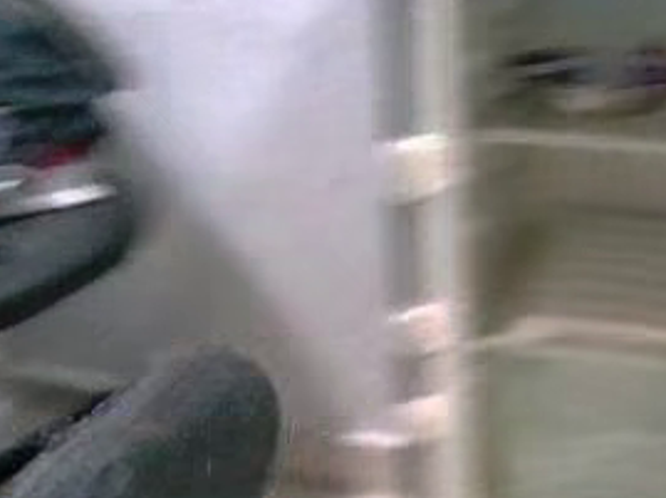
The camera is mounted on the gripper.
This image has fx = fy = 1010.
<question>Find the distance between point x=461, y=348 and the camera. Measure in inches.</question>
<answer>Roughly 30.6 inches.</answer>
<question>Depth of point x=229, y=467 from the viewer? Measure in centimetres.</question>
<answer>The depth is 9.0 centimetres.</answer>
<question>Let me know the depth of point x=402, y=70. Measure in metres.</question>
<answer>About 0.646 metres from the camera.</answer>
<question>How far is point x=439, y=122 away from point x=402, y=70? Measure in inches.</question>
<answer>They're about 1.7 inches apart.</answer>
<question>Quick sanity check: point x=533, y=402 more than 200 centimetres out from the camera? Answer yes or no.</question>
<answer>No.</answer>
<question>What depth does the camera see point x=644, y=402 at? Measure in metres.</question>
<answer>Depth: 0.778 metres.</answer>
